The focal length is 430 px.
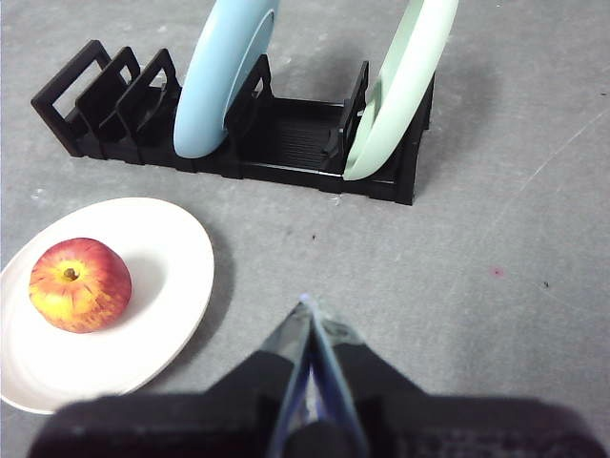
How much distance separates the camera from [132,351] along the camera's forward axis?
0.35m

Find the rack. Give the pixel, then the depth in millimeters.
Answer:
(285,142), 476 millimeters

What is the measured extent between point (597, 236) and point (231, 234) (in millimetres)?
325

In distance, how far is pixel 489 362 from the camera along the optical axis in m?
0.32

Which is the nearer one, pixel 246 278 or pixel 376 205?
pixel 246 278

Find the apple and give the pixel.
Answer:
(79, 284)

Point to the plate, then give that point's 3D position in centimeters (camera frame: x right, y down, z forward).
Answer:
(161, 277), at (-13.7, 4.5, 39.2)

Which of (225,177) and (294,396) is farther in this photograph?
(225,177)

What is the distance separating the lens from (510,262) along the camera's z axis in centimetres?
36.2

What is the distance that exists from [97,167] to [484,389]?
457 mm

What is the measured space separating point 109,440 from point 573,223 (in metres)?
0.41

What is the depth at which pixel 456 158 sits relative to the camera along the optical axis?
1.434 feet

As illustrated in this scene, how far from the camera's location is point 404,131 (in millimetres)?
324

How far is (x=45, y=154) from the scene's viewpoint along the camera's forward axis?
1.727 ft

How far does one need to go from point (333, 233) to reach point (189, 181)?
175 mm

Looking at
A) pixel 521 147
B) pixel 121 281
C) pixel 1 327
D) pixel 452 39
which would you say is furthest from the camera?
pixel 452 39

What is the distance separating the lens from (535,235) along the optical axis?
1.227ft

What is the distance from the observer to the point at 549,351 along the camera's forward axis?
1.037 ft

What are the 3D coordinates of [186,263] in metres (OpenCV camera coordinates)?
(-0.113, 0.032, 0.386)

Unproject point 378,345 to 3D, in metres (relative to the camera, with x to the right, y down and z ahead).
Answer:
(0.052, 0.092, 0.335)
